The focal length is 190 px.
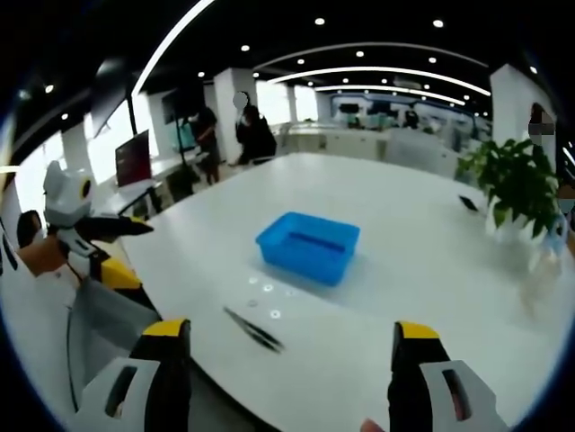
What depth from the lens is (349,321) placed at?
251 millimetres

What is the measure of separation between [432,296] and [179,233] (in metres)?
0.65

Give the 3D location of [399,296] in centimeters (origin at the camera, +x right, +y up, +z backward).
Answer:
(18.5, -11.4, -27.1)

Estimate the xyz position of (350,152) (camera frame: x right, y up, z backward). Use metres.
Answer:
(0.835, 1.054, -2.384)

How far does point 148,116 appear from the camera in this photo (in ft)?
8.67

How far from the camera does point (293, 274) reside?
1.131ft

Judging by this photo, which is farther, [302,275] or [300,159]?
[300,159]

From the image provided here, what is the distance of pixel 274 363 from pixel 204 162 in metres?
2.43

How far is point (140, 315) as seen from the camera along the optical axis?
0.761ft

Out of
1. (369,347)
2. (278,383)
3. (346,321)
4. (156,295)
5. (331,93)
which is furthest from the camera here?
(331,93)

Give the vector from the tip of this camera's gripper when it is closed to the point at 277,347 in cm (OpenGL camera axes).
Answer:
(-2.2, -10.3, -10.2)

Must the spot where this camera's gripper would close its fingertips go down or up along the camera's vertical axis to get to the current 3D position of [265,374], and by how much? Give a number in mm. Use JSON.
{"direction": "down", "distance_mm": 127}

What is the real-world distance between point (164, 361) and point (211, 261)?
35.5cm

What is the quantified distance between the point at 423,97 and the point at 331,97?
2.72 meters

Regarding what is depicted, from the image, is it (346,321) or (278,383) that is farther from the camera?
(346,321)

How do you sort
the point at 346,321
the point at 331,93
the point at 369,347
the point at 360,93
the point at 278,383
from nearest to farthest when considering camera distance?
1. the point at 278,383
2. the point at 369,347
3. the point at 346,321
4. the point at 360,93
5. the point at 331,93

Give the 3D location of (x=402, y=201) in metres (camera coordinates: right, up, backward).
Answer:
(0.377, 0.093, -0.553)

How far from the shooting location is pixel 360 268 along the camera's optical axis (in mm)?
340

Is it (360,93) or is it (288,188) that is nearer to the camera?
(288,188)

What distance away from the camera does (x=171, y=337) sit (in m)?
0.07

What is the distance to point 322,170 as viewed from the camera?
34.33 inches

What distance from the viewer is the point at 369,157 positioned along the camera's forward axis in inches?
88.81

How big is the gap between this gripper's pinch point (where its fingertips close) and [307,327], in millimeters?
152

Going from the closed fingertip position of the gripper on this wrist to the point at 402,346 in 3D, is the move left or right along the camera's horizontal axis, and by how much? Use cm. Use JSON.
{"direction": "right", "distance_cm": 5.2}

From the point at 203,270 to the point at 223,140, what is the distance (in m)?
3.94

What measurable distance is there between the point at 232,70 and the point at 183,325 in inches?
156.03

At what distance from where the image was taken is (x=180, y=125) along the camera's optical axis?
1489mm
